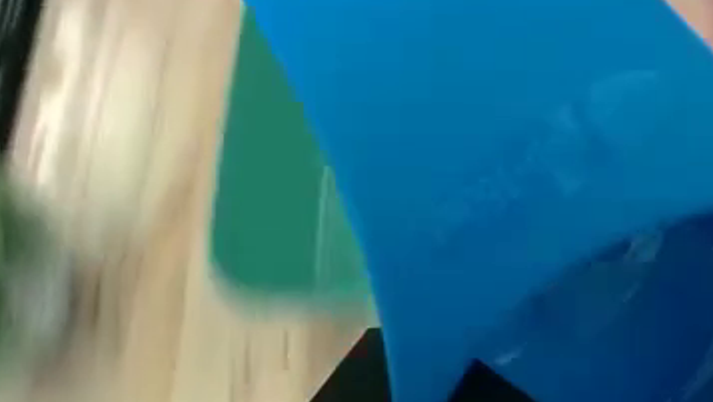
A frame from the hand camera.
Could you estimate how far the spot at (x=518, y=177) is from the camera? -> About 8.2 cm
Is the spot at (x=630, y=223) at less than 3.7 cm from the camera? Answer yes or no. -> No
If you stretched a string from the spot at (x=382, y=169) straight to the spot at (x=42, y=333), how long would it be? -> About 40.4 cm
Which is the more distant of the spot at (x=516, y=195) and the spot at (x=354, y=329)? -> The spot at (x=354, y=329)
What is the Euclidean distance between the spot at (x=516, y=195) and the spot at (x=630, y=223)? -> About 1.4 cm
If I'm looking through this camera, how far away is the spot at (x=296, y=239)? -> About 35.9 cm
Depth reading at the spot at (x=42, y=333)? -> About 41.7 cm
Camera-to-spot at (x=382, y=169) range? -> About 8.4 cm
